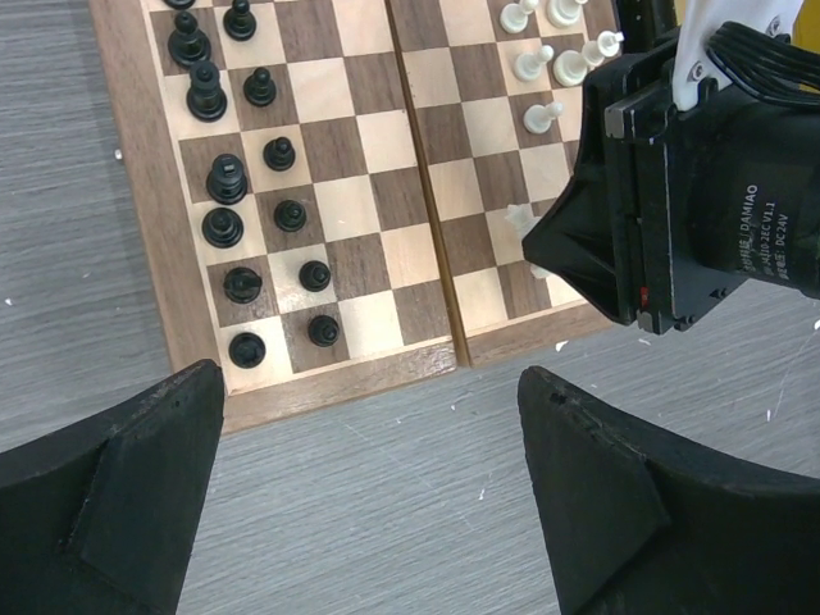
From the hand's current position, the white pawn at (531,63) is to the right.
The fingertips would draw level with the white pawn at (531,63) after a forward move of 22.0 centimeters.
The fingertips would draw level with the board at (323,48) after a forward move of 20.1 centimeters.
